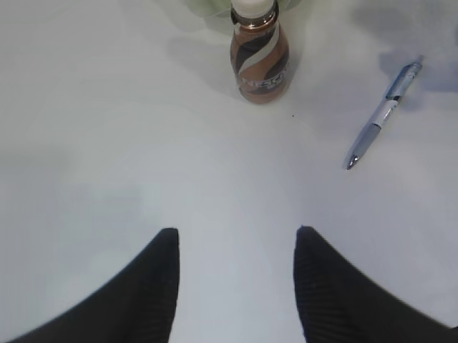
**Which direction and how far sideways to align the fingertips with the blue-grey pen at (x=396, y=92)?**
0.17 m right to line up with the blue-grey pen at (x=396, y=92).

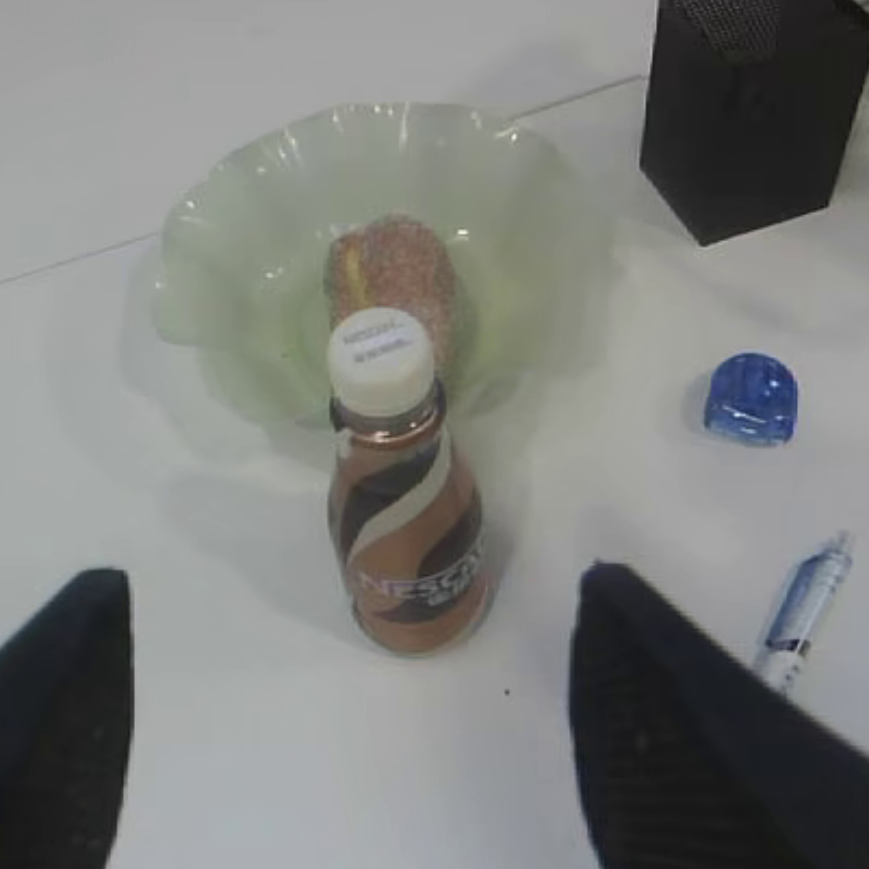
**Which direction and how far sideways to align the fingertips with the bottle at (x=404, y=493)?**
0.02 m right to line up with the bottle at (x=404, y=493).

